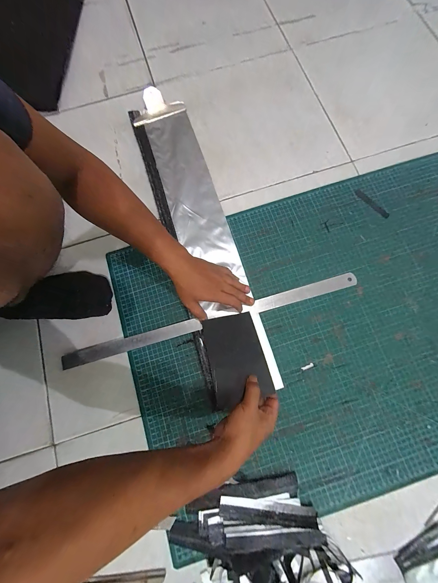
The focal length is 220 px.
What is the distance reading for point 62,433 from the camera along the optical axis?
0.421 m

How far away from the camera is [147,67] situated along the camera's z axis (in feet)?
2.063

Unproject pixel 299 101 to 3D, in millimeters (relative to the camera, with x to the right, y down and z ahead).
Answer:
(224, -530, 608)

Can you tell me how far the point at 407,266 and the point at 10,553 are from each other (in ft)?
2.287

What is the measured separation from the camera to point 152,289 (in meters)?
0.479

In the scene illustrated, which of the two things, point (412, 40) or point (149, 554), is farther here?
point (412, 40)

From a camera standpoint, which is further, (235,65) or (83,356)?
(235,65)

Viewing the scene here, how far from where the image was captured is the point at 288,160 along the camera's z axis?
54.3cm

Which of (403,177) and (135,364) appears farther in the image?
(403,177)

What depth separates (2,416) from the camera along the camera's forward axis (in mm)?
404

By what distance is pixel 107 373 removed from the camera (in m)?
0.675

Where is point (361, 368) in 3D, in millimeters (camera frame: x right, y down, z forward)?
(282, 152, 431)

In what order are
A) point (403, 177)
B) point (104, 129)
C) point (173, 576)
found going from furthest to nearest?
point (104, 129) → point (403, 177) → point (173, 576)

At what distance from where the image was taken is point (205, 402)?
421mm

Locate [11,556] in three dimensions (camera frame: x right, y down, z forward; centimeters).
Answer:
(-16.1, 20.6, 17.0)

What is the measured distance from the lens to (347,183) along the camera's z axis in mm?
520

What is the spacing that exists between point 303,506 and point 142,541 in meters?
0.286

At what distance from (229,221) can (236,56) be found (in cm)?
50.8

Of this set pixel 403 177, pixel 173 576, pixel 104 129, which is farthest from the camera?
pixel 104 129

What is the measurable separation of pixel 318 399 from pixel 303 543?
0.708 ft

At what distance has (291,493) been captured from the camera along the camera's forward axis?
1.272 ft

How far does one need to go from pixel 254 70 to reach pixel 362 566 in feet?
3.692

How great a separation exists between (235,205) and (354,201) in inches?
10.92
